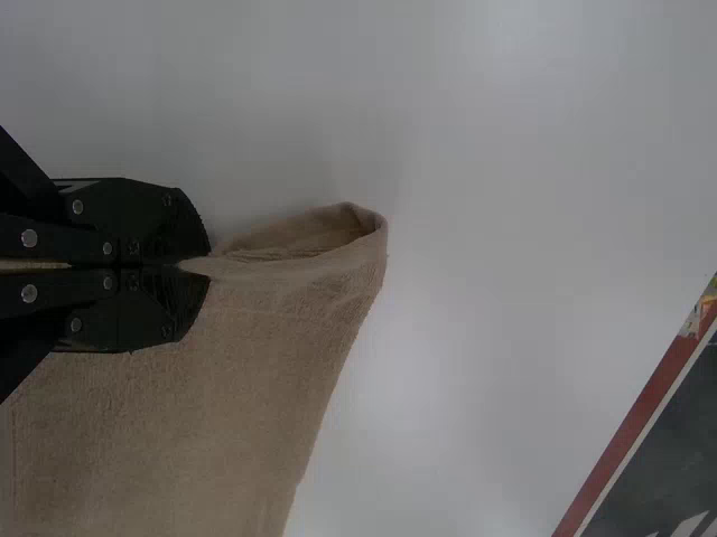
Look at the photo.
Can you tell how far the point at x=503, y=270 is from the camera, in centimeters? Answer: Depth: 31.8 cm.
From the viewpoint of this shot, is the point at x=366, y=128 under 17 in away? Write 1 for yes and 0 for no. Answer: 1
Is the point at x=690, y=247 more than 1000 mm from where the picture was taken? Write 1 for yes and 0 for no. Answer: 0
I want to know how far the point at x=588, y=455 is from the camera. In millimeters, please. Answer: It's roughly 528 mm from the lens.
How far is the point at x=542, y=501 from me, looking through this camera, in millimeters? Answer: 535 mm from the camera.
